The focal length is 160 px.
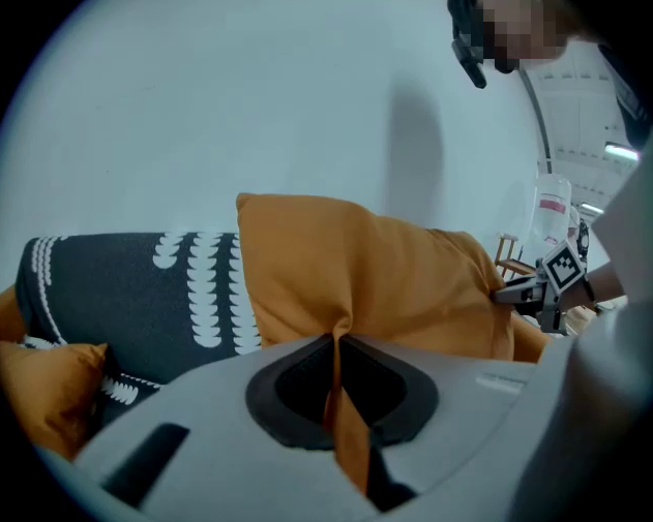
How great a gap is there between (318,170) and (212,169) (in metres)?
0.179

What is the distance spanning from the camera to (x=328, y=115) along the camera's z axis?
217 mm

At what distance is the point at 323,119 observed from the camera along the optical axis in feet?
0.717

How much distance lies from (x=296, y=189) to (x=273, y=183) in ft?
0.132

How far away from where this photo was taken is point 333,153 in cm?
24.9

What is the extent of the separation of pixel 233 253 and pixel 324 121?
0.896 feet

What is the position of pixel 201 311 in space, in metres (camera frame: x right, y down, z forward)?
(-0.190, 0.077, 0.195)

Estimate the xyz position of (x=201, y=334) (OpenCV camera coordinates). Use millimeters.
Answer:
(-197, 116, 195)

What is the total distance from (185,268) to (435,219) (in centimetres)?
56.6

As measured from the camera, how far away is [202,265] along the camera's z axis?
0.196m

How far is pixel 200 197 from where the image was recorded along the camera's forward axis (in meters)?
0.207

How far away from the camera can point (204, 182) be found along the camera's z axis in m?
0.201

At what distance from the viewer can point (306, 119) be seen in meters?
0.211

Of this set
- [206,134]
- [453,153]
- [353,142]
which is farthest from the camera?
[453,153]

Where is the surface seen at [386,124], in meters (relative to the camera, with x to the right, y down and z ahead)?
(0.124, -0.285, 0.250)

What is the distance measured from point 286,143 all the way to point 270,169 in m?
0.052

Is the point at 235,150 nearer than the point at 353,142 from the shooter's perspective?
Yes

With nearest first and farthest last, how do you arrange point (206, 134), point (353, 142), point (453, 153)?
point (206, 134) → point (353, 142) → point (453, 153)

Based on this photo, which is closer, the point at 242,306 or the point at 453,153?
the point at 242,306

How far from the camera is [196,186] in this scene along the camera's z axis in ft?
0.650

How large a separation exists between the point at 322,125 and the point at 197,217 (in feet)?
0.881

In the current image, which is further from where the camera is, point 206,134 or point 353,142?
point 353,142

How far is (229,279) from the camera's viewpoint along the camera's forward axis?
209 millimetres
